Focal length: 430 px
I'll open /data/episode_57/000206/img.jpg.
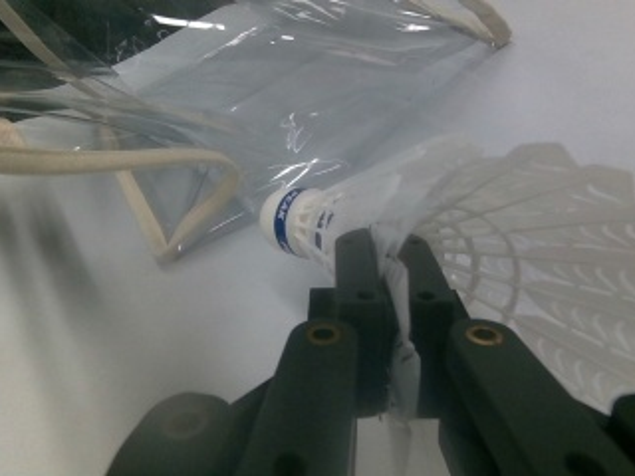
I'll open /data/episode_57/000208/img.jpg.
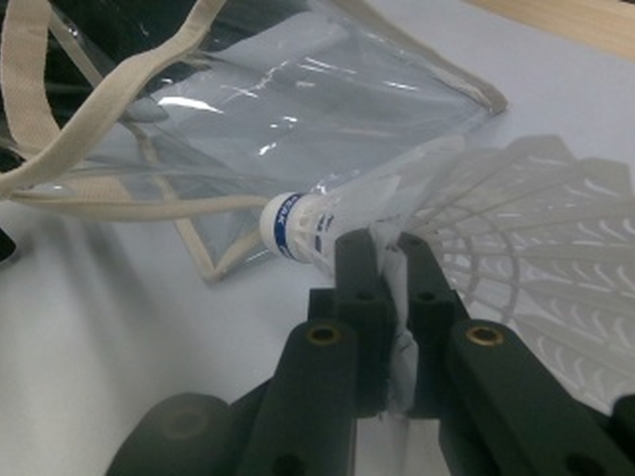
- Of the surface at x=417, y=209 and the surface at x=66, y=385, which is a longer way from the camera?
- The surface at x=66, y=385
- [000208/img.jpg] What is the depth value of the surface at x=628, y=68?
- Approx. 29.8 cm
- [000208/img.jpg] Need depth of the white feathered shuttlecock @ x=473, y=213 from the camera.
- Approx. 15.4 cm
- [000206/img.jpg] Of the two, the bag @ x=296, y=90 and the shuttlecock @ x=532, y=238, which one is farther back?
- The bag
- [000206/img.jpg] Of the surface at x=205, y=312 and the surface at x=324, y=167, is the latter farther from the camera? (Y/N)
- Y
